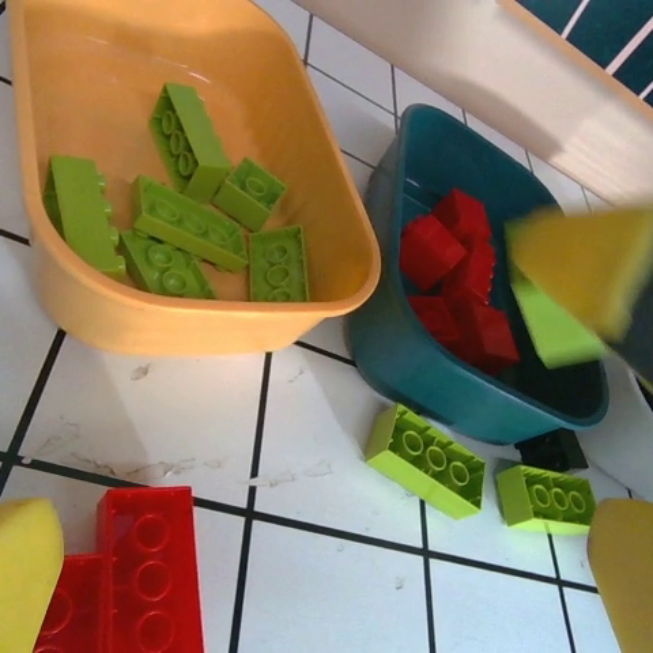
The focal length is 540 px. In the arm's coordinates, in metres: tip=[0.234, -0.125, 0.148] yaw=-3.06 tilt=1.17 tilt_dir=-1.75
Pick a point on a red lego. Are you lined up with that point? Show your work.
Red lego: pixel (148, 565)
Where the gripper would land if lowered straight down: (131, 616)
Gap right in the image ≈ 0.003 m
Gap up in the image ≈ 0.016 m
Image right, in the arm's axes = (cos(yaw), sin(yaw)) = (cos(-3.06), sin(-3.06)) = (-0.997, -0.082)
Image up, in the arm's axes = (-sin(yaw), cos(yaw)) = (0.082, -0.997)
Move = gap right · image right + gap up · image up = 0.003 · (-0.997, -0.082) + 0.016 · (0.082, -0.997) = (-0.002, -0.016) m
New position = tip + move = (0.234, -0.125) + (-0.002, -0.016) = (0.232, -0.141) m
Length of the move = √((-0.002)² + (-0.016)²) = 0.016 m
Lined up (within 0.02 m)? 0.016 < 0.02, so yes
